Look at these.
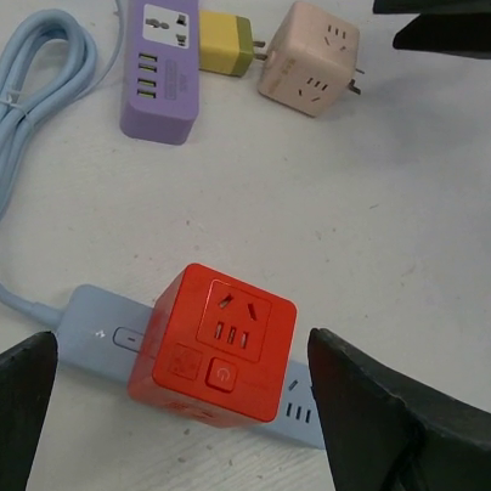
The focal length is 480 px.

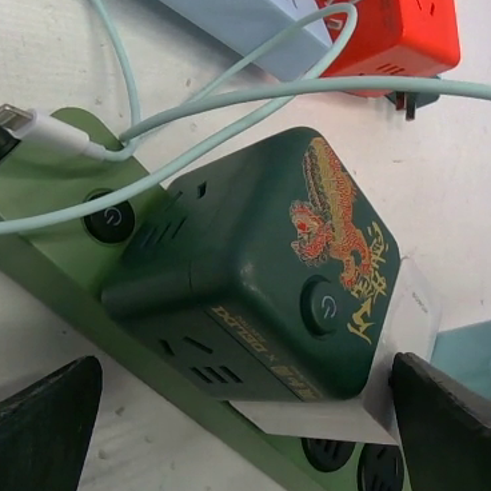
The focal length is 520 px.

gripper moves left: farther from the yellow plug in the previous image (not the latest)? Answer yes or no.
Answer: Yes
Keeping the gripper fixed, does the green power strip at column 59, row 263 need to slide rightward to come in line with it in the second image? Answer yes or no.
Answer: Yes
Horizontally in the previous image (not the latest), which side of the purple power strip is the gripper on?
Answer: Right
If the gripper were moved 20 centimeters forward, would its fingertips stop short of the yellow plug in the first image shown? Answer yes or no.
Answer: Yes
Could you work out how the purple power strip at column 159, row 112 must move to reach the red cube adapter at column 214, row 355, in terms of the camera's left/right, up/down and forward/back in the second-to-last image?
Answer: Right: 3.5 centimeters, down: 13.9 centimeters, back: 10.5 centimeters
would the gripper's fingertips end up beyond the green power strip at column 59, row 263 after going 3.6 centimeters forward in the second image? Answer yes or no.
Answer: Yes
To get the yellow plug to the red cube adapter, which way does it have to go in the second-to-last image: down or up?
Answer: Down
